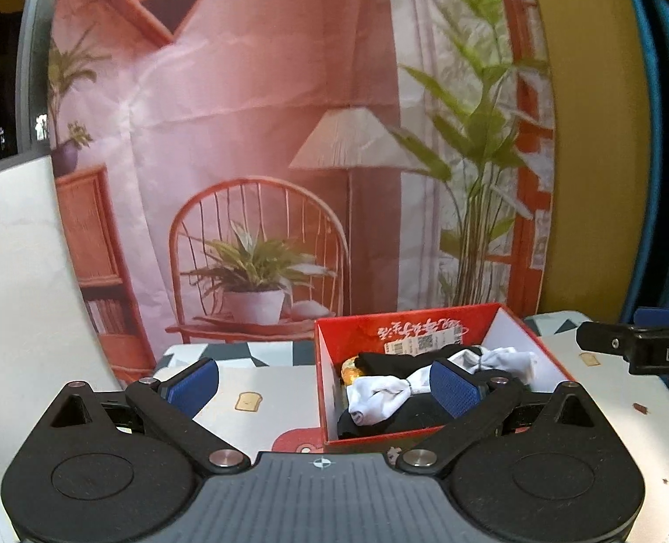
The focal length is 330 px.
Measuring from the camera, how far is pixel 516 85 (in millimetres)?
568

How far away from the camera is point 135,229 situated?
0.663 meters

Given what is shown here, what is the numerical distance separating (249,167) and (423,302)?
0.504m

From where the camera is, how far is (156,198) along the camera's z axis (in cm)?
64.1

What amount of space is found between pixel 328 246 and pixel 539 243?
534mm

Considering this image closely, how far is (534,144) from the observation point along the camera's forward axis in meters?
0.620

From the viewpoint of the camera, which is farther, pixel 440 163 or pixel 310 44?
pixel 440 163

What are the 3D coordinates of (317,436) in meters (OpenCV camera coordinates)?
(-0.023, 0.233, 0.418)

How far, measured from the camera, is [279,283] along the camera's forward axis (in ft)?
2.376

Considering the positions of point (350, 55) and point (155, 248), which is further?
point (155, 248)

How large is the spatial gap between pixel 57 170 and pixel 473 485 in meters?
0.977

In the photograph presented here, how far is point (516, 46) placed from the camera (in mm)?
531

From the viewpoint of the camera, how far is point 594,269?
2.166 feet

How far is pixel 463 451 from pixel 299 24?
71.8 cm

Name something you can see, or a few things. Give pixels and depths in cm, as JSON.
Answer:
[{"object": "printed backdrop", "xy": [285, 141], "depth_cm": 61.2}, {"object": "red box", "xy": [417, 325], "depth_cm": 48.3}]

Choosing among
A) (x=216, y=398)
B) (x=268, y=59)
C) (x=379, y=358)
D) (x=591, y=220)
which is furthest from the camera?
(x=591, y=220)

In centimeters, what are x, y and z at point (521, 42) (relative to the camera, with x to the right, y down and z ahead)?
(44.0, -53.8, 52.6)

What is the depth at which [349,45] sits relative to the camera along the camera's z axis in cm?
54.2
